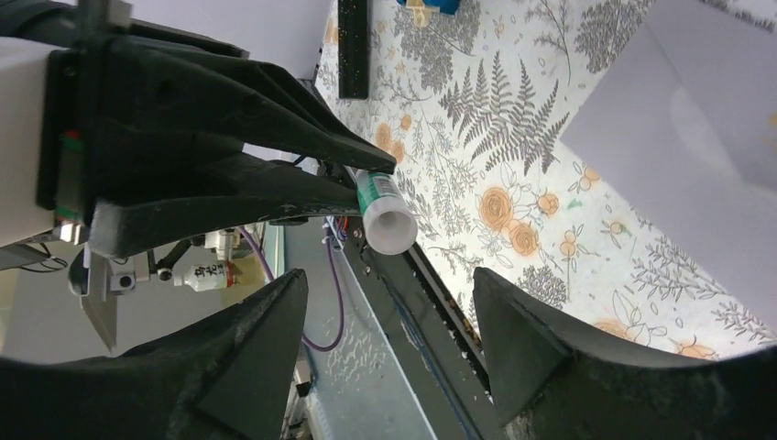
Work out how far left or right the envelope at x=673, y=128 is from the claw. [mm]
172 millimetres to the right.
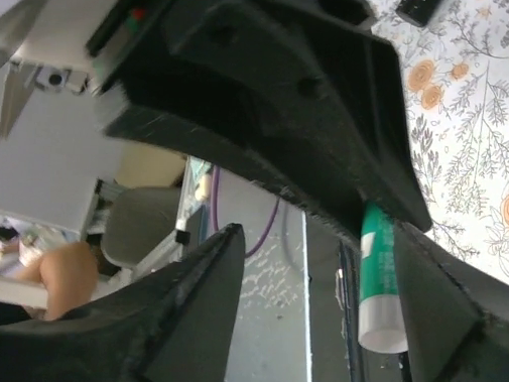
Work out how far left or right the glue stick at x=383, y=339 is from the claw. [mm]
22 millimetres to the right.
